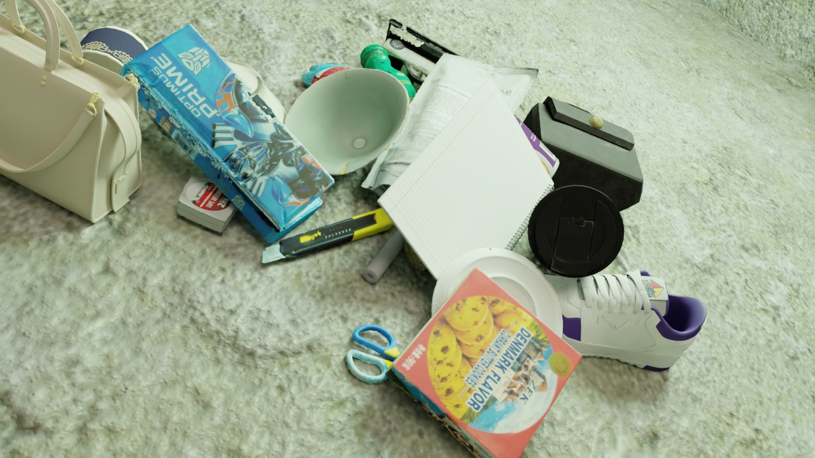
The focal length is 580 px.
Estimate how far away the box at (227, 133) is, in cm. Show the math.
Edges: (149, 48), (308, 217)
True span across the view ≈ 25.5 cm
Apparent span = √((308 − 149)² + (217 − 48)²) = 232 px
Distance = focal length × true span ÷ apparent span = 580 × 25.5 ÷ 232 = 63.8 cm
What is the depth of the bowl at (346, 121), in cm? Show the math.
Edges: (309, 153), (393, 76)
True span across the view ≈ 15.2 cm
Apparent span = √((393 − 309)² + (153 − 76)²) = 114 px
Distance = focal length × true span ÷ apparent span = 580 × 15.2 ÷ 114 = 77.3 cm
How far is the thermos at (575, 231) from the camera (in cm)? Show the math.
Edges: (527, 231), (623, 231)
True span across the view ≈ 12.4 cm
Apparent span = 623 − 527 = 96 px
Distance = focal length × true span ÷ apparent span = 580 × 12.4 ÷ 96 = 74.9 cm
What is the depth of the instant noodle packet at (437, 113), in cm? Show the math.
Edges: (364, 180), (537, 74)
True span across the view ≈ 27.0 cm
Apparent span = √((537 − 364)² + (180 − 74)²) = 203 px
Distance = focal length × true span ÷ apparent span = 580 × 27.0 ÷ 203 = 77.1 cm
